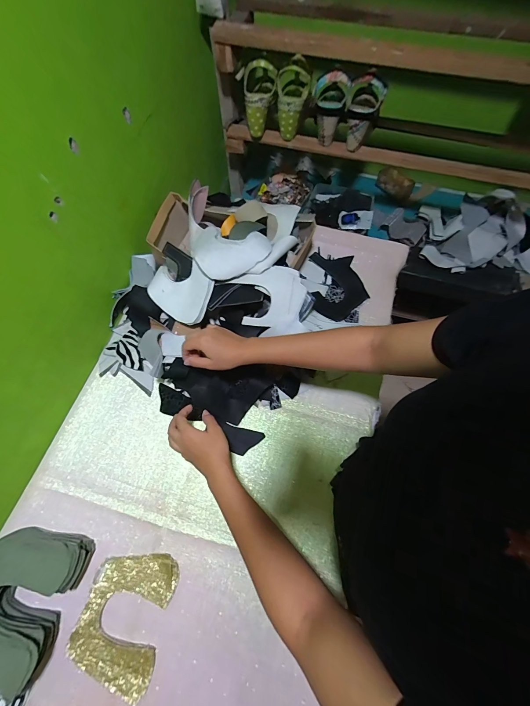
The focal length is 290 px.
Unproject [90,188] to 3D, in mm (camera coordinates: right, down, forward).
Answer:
(-309, -292, 514)

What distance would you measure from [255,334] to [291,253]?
19.8 cm

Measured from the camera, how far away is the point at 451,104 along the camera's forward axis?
2.617 ft

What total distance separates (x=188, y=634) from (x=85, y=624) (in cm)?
15.9

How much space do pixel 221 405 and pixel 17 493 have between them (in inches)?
15.90

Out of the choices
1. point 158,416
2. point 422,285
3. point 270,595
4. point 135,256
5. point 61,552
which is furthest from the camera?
point 422,285

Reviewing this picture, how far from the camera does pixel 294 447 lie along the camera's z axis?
0.572 m

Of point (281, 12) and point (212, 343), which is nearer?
point (212, 343)

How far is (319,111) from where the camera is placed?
70.6cm

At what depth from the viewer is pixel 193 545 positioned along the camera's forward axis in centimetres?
50.4

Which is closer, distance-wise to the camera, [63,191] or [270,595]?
[270,595]

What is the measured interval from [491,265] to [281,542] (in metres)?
1.008

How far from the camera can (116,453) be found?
564mm

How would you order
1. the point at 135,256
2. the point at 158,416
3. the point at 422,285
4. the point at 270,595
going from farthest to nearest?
the point at 422,285 > the point at 135,256 > the point at 158,416 > the point at 270,595

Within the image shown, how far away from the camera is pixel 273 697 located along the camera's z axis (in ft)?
1.418

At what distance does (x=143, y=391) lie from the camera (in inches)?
24.09

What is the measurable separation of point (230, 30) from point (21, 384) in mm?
828

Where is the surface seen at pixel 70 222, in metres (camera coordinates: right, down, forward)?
(-0.329, -0.220, 0.491)

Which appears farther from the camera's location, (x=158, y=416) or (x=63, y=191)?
(x=158, y=416)

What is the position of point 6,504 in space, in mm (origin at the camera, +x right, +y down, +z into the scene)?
(-461, 271, 518)

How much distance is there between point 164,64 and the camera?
25.74 inches

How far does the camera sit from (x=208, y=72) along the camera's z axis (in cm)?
78.0

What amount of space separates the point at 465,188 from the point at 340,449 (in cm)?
110.0
